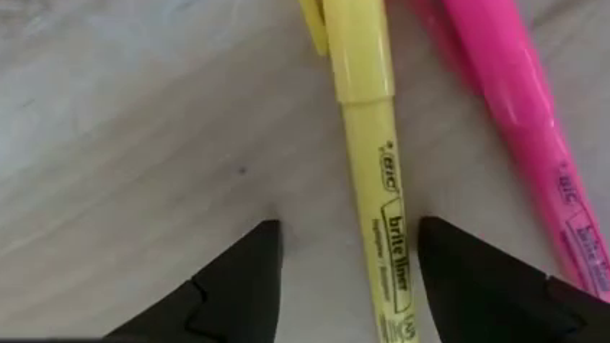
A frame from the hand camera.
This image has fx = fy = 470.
Q1. If I poke the pink pen at (504, 72) on its right side, will it slide toward the centre of the photo?
A1. yes

Q2. Would the pink pen at (504, 72) sit on the left once the photo is rotated through 180 degrees?
A2. yes

